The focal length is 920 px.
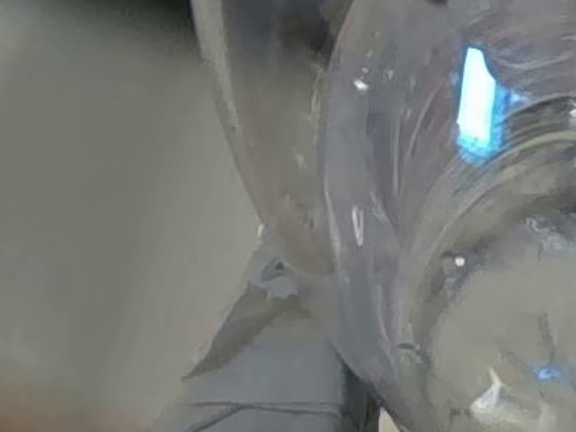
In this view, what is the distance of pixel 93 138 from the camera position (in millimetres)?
363

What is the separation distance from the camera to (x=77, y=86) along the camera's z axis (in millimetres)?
372

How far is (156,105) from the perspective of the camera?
0.358 meters

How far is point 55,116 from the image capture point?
372 millimetres

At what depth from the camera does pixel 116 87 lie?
365 millimetres

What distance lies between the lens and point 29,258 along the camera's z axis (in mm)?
361
